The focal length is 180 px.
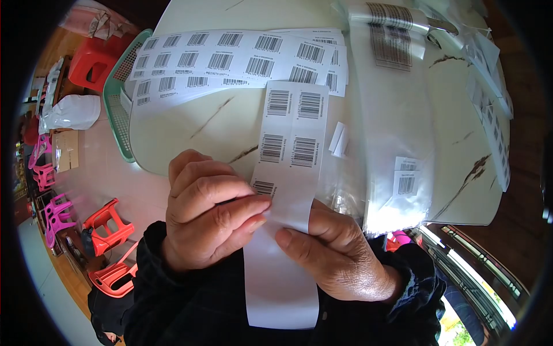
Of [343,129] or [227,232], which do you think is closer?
[227,232]

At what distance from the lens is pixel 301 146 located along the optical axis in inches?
6.28

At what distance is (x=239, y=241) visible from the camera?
126mm

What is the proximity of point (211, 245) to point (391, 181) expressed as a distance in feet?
0.581

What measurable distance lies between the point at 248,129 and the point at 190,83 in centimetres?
8.8

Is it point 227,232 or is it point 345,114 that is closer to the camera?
point 227,232

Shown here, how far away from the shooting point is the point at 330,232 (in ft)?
0.415

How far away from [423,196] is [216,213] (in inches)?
9.00

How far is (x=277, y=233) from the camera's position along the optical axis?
14.2cm

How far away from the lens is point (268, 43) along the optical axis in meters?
0.148

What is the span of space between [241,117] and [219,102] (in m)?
0.030

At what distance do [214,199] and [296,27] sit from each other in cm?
19.2

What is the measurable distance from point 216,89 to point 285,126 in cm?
8.5

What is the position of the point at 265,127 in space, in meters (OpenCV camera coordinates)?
(-0.018, -0.047, 0.167)

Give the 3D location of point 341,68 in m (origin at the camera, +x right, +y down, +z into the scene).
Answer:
(0.060, -0.112, 0.154)

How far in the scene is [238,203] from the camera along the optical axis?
0.402 feet

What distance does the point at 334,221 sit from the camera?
129mm

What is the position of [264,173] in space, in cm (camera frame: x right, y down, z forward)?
(-1.9, -0.3, 16.4)

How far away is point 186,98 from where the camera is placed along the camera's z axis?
0.533ft

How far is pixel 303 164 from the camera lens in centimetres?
15.8
